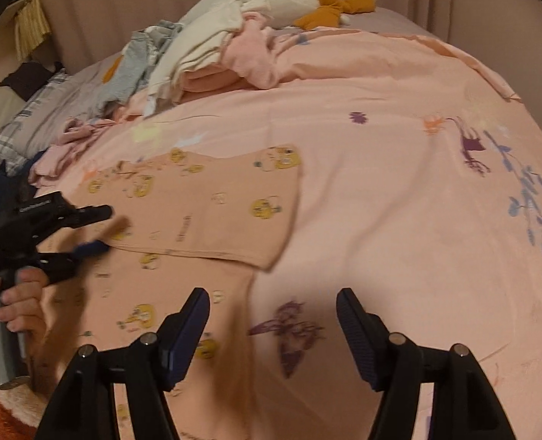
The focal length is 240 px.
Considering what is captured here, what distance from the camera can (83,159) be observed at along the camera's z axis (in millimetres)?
382

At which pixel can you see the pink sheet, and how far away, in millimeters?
(389,197), 209 millimeters

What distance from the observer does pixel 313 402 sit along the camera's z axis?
12.4cm

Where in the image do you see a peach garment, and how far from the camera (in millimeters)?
(198,208), 238 millimeters

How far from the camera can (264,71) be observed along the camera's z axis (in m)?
0.322

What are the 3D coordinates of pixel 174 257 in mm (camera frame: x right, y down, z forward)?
(-91, 35, 205)

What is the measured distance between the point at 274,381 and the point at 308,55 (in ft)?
1.610

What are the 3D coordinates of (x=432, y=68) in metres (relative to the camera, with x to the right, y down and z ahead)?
(0.337, -0.325, 0.323)

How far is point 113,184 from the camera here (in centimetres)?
30.1

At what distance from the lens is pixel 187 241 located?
21.3cm

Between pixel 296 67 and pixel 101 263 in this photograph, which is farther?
pixel 296 67

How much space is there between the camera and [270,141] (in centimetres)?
28.4

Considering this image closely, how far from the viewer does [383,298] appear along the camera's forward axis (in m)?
0.159

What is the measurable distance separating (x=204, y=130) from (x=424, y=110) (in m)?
0.353

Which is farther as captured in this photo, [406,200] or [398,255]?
[406,200]

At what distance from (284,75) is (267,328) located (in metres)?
0.401

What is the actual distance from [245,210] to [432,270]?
184mm

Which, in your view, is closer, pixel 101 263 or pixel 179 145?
pixel 101 263

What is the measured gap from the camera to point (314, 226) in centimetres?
20.6
